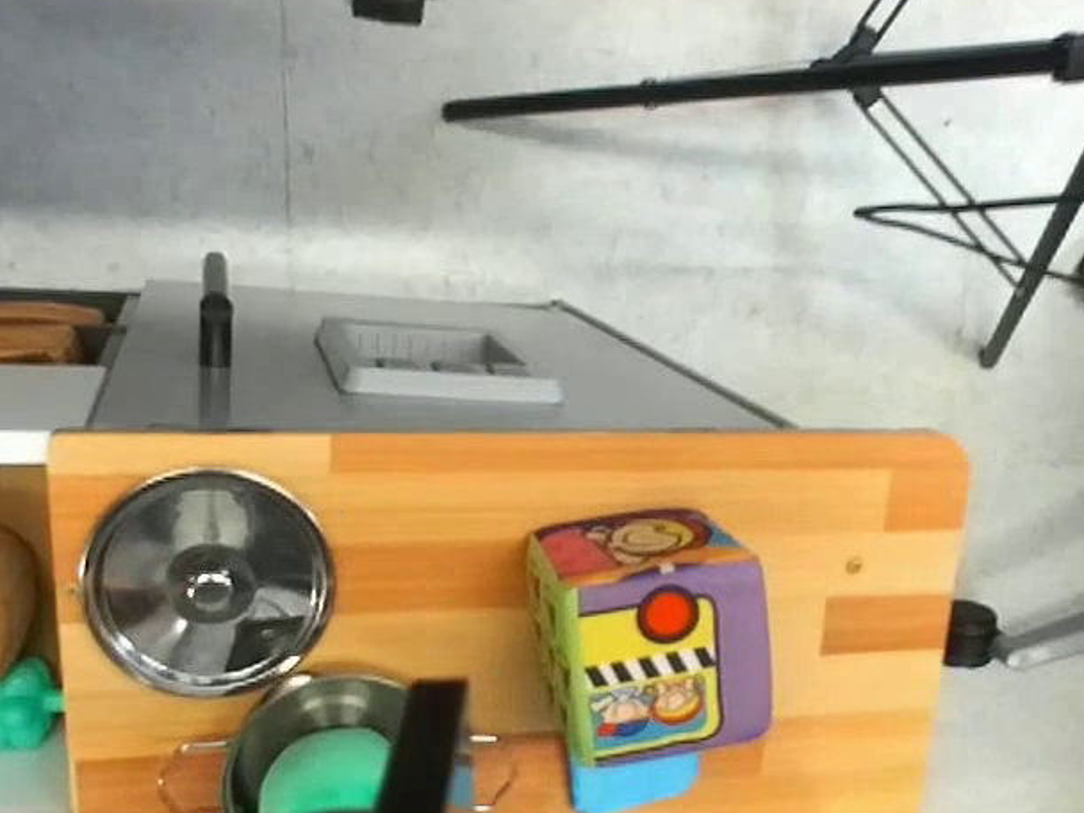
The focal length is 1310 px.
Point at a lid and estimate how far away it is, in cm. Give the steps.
Position in the image: (209, 557)
Edges: (81, 583), (330, 583)
Span in the image = 330 - 81 = 249 px
Real span ~ 9.6 cm
Distance from the camera = focal length * real span / span in the image = 1310 * 9.6 / 249 = 50.5 cm
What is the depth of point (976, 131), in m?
1.142
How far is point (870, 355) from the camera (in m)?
1.182
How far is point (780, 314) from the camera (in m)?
1.145
